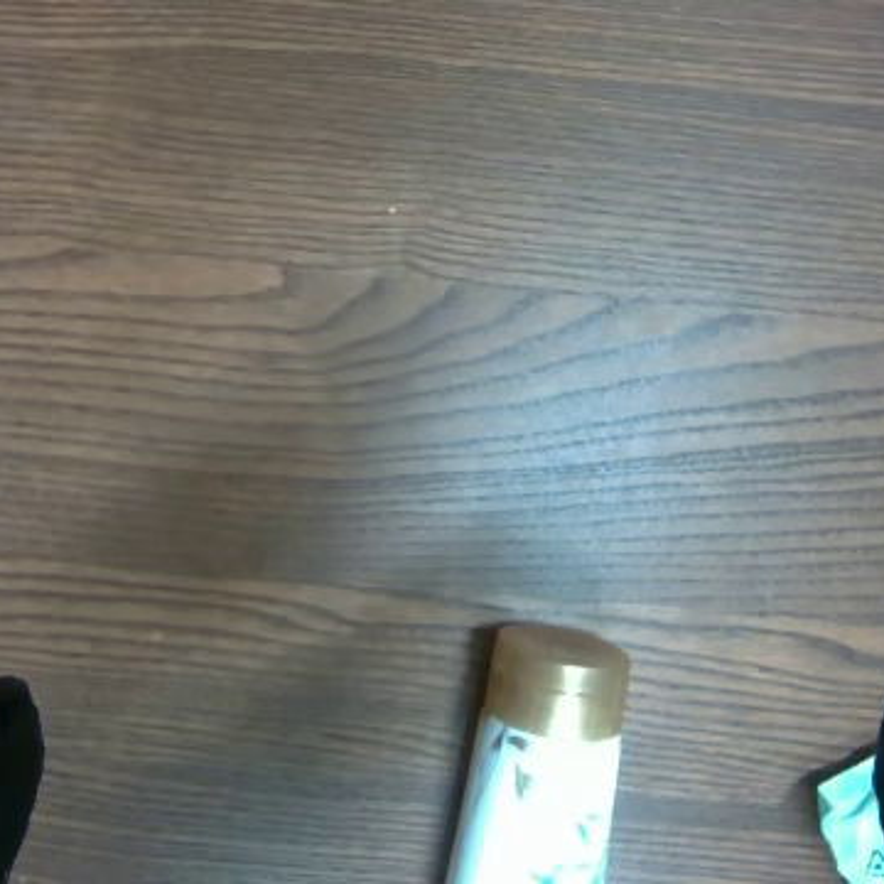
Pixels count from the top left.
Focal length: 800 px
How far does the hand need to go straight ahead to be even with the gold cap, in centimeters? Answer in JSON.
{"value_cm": 13.0}
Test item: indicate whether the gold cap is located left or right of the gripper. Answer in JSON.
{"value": "right"}
